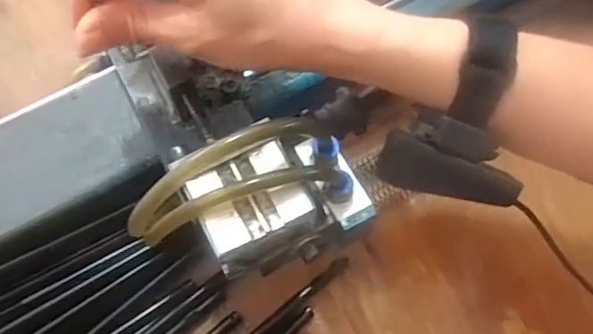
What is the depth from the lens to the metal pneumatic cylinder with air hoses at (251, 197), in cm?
29.2
